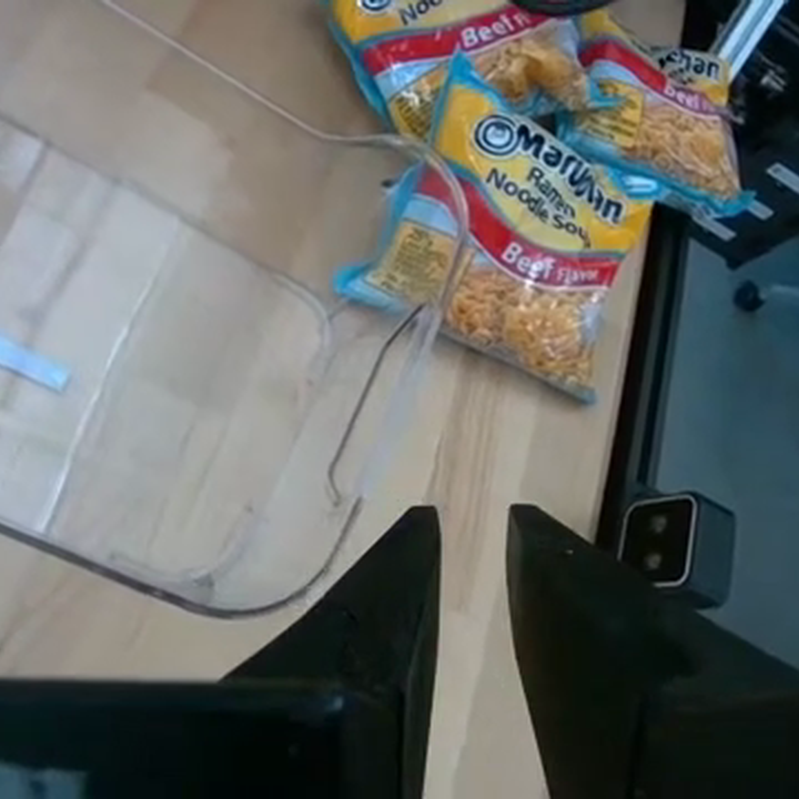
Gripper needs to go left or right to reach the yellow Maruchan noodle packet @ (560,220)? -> right
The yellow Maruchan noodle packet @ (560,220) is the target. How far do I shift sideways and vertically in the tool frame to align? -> 6.4 centimetres to the right, 2.2 centimetres up
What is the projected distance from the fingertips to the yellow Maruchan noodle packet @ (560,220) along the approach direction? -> around 25.1 centimetres
